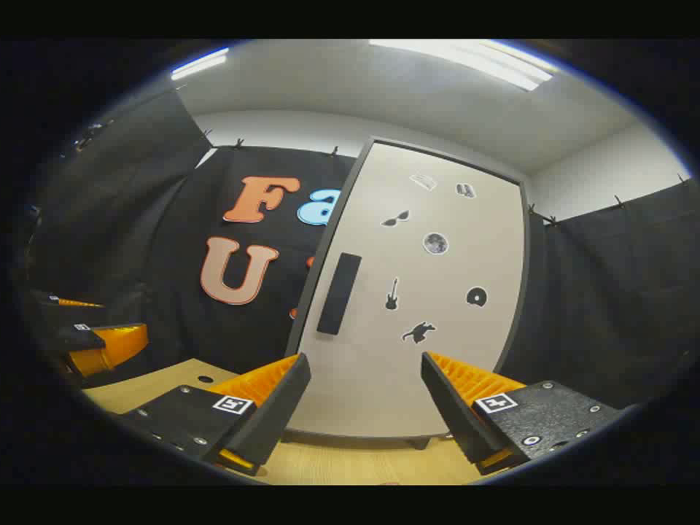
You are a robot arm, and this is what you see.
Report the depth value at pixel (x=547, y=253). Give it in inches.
43.9 inches
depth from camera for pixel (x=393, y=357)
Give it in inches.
13.1 inches
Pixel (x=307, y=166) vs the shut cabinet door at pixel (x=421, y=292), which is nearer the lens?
The shut cabinet door at pixel (x=421, y=292)
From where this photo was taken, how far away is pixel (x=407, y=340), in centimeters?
33.7 centimeters
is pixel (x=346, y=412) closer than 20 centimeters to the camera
No
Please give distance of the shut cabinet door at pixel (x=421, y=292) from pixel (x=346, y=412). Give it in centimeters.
27.2 centimeters
